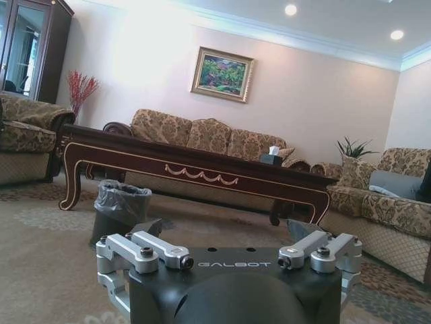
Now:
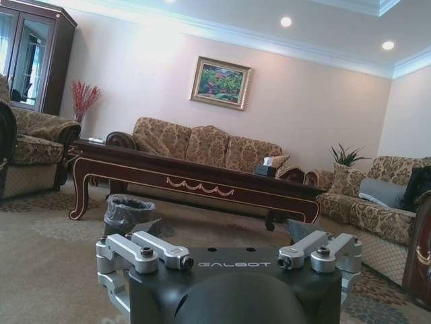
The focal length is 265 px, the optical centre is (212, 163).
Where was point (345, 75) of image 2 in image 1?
[351, 67]
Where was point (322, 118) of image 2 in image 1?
[327, 111]
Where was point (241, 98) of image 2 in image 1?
[243, 91]
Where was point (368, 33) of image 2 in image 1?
[377, 21]
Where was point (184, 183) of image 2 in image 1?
[184, 171]
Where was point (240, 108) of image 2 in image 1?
[243, 100]
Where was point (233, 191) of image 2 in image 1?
[237, 180]
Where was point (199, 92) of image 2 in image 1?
[200, 84]
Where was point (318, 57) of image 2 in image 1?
[323, 48]
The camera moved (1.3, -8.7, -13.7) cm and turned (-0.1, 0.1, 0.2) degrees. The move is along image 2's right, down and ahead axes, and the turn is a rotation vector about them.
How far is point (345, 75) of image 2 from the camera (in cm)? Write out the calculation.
Match in image 1: (351, 67)
Lens distortion: small
With the camera's turn undone = (351, 67) rotated by (0.1, -0.1, -0.2) degrees = (350, 66)
Parallax in y = 66 - 75 = -9 px, too small to triangulate
Estimated depth ≈ 399.4 cm
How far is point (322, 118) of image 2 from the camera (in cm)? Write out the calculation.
Match in image 1: (327, 111)
Lens distortion: small
With the camera's turn undone = (327, 111) rotated by (0.1, -0.1, -0.2) degrees = (326, 110)
Parallax in y = 110 - 118 = -8 px, too small to triangulate
Estimated depth ≈ 396.8 cm
